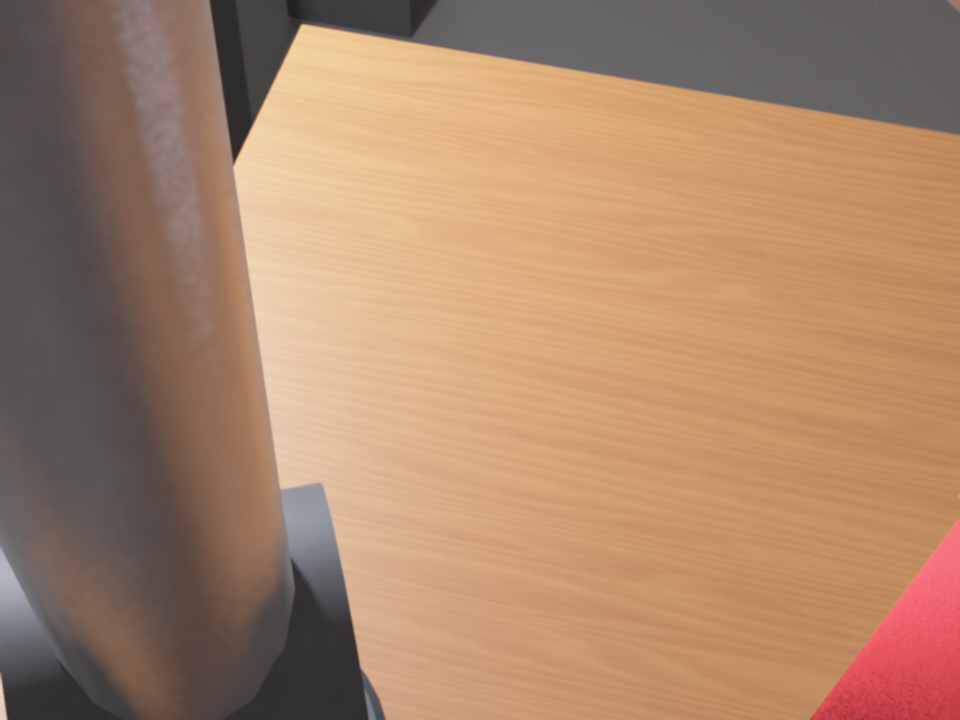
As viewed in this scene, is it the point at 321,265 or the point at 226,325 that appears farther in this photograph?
the point at 321,265

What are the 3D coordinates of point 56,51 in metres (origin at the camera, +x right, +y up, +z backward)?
(-0.063, 0.046, -0.239)

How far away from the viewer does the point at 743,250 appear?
2.646 feet

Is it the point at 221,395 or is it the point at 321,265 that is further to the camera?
the point at 321,265

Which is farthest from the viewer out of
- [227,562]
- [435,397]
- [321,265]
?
[321,265]

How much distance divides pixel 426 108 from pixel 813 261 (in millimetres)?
226

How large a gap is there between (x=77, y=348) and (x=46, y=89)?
2.74 inches

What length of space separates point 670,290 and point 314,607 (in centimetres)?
34.6

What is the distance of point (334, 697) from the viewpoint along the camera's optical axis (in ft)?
1.627

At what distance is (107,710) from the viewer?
48.3cm

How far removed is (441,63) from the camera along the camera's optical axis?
89.3cm

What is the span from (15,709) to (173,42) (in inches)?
11.15

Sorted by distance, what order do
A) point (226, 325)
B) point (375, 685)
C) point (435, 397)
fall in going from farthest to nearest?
point (435, 397), point (375, 685), point (226, 325)

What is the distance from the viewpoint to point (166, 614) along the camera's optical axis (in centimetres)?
41.1

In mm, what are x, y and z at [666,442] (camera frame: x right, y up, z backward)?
(85, -38, -731)

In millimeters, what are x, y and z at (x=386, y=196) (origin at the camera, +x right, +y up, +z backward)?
(-48, 85, -828)

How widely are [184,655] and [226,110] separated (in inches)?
56.50

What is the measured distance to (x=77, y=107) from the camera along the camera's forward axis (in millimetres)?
250

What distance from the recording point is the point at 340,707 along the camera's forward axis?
19.57 inches

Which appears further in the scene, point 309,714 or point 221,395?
point 309,714

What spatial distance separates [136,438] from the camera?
0.336 metres

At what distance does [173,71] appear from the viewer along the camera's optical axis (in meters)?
0.265

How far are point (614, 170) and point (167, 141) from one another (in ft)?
1.914
